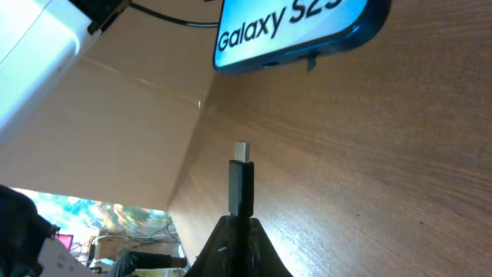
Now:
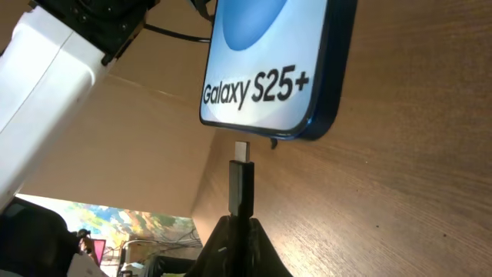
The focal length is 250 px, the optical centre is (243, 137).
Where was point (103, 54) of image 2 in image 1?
[89, 20]
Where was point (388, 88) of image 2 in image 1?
[372, 83]
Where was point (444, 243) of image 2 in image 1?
[421, 230]
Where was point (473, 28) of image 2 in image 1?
[453, 28]
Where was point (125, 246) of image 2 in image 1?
[95, 242]
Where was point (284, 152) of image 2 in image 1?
[267, 146]
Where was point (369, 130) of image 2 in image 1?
[352, 123]
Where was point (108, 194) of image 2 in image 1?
[79, 185]
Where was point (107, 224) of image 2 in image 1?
[75, 218]
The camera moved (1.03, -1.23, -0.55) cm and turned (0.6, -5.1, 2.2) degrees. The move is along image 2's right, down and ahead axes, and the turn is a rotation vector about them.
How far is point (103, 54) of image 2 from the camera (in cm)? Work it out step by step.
Match in image 1: (89, 20)
Lens distortion: small
Corrected for the turn = (89, 20) rotated by (-0.6, 5.1, -2.2) degrees = (115, 34)
Disparity in y = 34 - 54 = -20 px
Pixels from centre = 34 - 137 = -103 px
Depth = (focal length * move down - pixels from centre * move ahead) / disparity = (250 * (-1.23) - (-103) * (-0.55)) / (-20) = (-307.5 - 56.65) / (-20) = -364.15 / (-20) = 18.2 cm
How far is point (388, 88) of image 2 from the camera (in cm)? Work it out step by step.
Match in image 1: (372, 83)
Lens distortion: small
Corrected for the turn = (372, 83) rotated by (-0.6, 5.1, -2.2) degrees = (399, 77)
Disparity in x = 399 - 388 = 11 px
Pixels from centre = 399 - 243 = 156 px
Depth = (focal length * move right - pixels from centre * move ahead) / disparity = (250 * 1.03 - 156 * (-0.55)) / 11 = (257.5 - (-85.8)) / 11 = 343.3 / 11 = 31.2 cm
